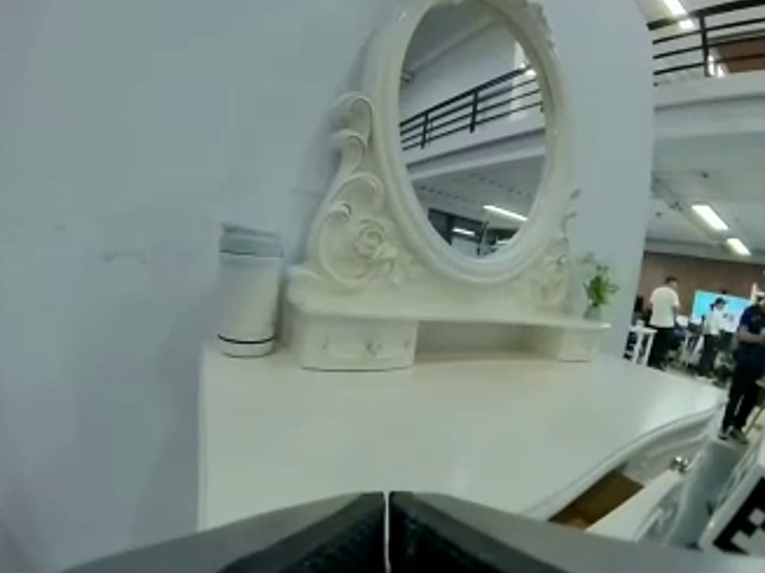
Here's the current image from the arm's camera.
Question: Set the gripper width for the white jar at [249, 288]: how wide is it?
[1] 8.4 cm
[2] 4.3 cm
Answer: 1

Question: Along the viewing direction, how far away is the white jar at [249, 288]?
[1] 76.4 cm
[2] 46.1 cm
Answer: 2

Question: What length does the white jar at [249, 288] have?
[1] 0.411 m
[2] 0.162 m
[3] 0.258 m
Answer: 2

